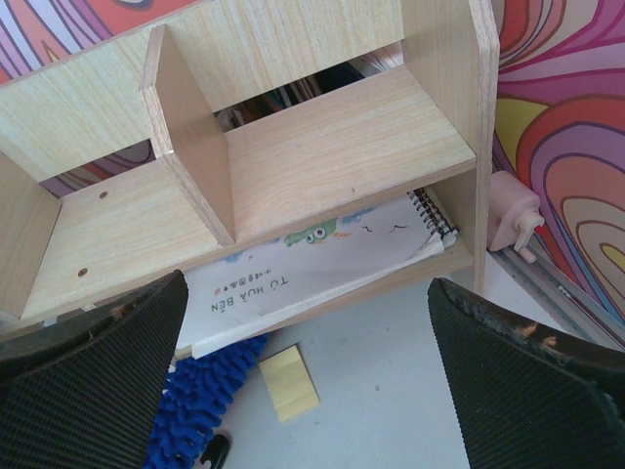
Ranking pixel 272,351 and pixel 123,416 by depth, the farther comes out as pixel 272,351.
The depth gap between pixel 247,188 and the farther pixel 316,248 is 8.4 centimetres.
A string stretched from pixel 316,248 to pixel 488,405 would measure 30.1 centimetres.
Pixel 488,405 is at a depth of 10.1 centimetres.
